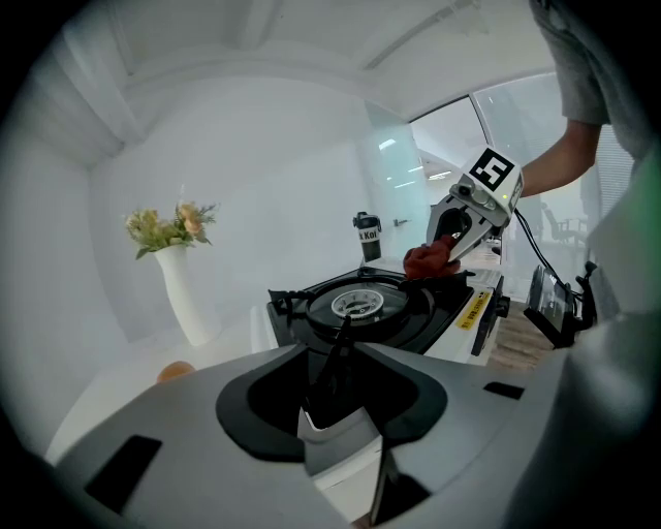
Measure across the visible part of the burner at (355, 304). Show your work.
True size: about 6.6 cm
Edge pixels: (331, 304), (382, 304)
Size in the image = 382 - 331 = 51 px
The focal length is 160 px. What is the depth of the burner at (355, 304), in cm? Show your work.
Depth = focal length * true size / size in the image = 160 * 6.6 / 51 = 20.7 cm
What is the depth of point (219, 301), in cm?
84.1
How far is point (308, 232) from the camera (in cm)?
110.2
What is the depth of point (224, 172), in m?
0.787
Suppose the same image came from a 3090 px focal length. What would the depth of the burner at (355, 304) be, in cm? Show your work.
Depth = focal length * true size / size in the image = 3090 * 6.6 / 51 = 399.9 cm
